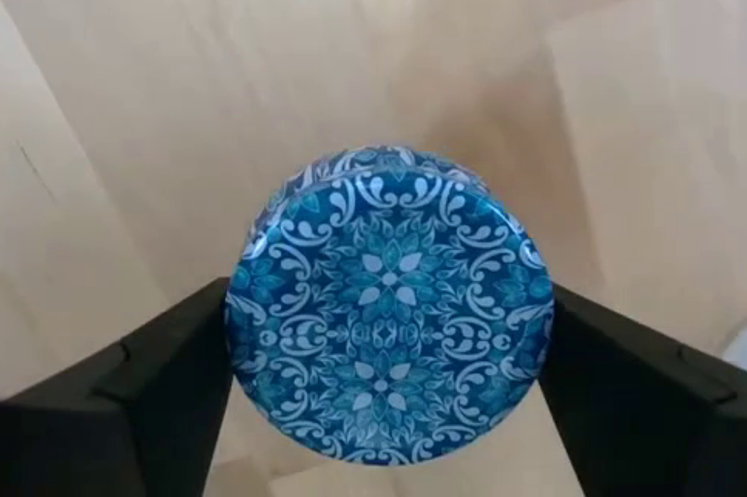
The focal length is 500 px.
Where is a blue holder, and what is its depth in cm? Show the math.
Pixel: (389, 307)
Opposite edges: (267, 418), (500, 204)
Size in pixels = √((500 - 267)² + (418 - 204)²) = 316 px
Real size ≈ 5.8 cm
Depth = focal length · real size / size in pixels = 500 · 5.8 / 316 = 9.2 cm
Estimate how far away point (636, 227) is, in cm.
16.2
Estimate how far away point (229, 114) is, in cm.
15.1
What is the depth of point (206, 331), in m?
0.082
